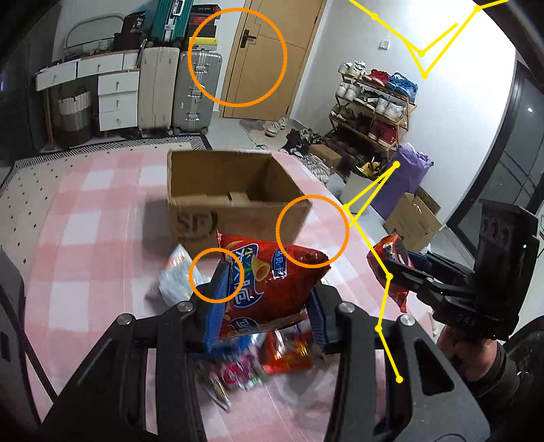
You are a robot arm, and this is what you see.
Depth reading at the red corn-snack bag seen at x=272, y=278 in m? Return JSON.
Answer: {"value_m": 0.106}
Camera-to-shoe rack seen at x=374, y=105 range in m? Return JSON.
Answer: {"value_m": 1.763}
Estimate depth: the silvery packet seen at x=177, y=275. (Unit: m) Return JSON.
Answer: {"value_m": 0.264}
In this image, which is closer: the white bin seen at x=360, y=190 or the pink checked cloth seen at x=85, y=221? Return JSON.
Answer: {"value": "pink checked cloth"}
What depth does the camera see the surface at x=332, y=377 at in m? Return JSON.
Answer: {"value_m": 0.239}
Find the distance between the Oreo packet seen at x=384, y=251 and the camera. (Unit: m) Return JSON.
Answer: {"value_m": 0.190}
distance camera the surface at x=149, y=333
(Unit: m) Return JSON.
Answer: {"value_m": 0.060}
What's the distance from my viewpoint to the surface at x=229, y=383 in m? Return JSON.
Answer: {"value_m": 0.178}
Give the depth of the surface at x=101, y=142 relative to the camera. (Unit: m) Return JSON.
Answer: {"value_m": 1.566}
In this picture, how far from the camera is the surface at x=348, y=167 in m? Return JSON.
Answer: {"value_m": 2.169}
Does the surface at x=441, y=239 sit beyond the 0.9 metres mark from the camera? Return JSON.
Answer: {"value": true}
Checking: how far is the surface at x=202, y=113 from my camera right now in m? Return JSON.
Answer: {"value_m": 1.946}
